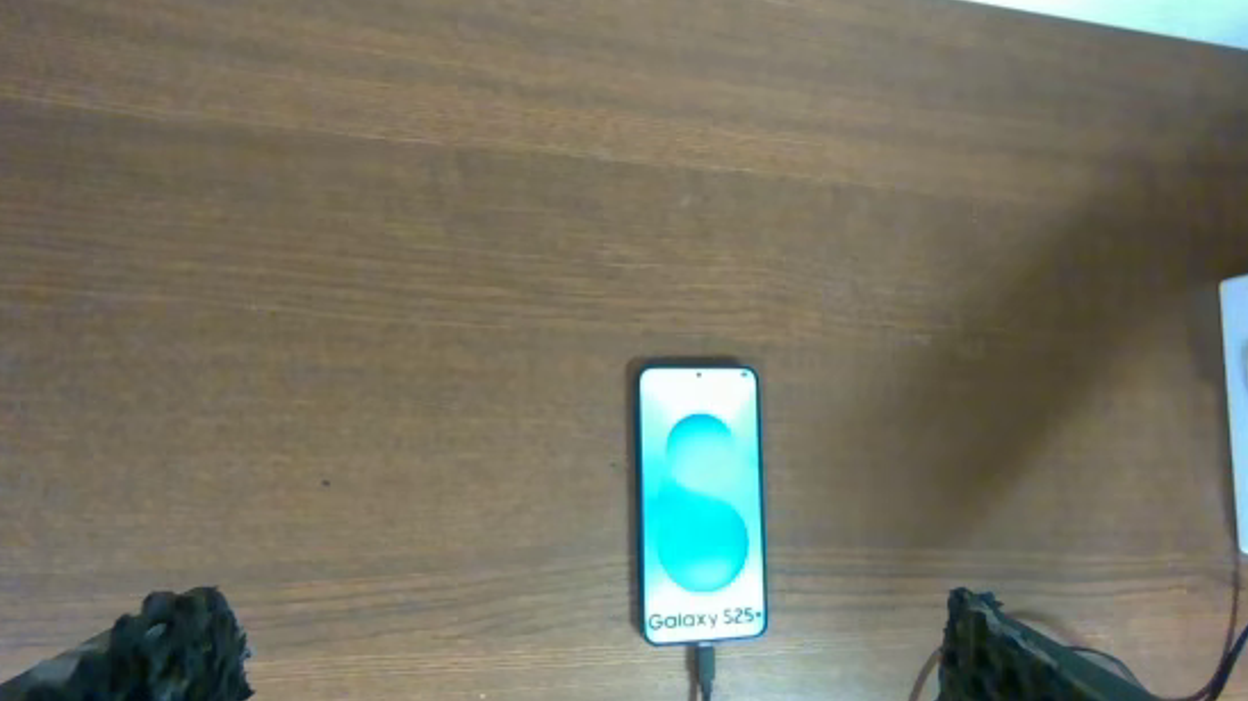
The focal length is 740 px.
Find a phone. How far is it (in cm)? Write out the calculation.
Location: (698, 406)
Endpoints: (696, 368), (704, 641)
Apparent size = sqrt((704 - 696)^2 + (641 - 368)^2) = 273 px
True size ≈ 15.6 cm
Depth = focal length * true size / apparent size = 740 * 15.6 / 273 = 42.3 cm
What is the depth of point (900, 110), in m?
0.503
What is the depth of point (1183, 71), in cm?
57.3
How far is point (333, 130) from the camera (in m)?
0.409
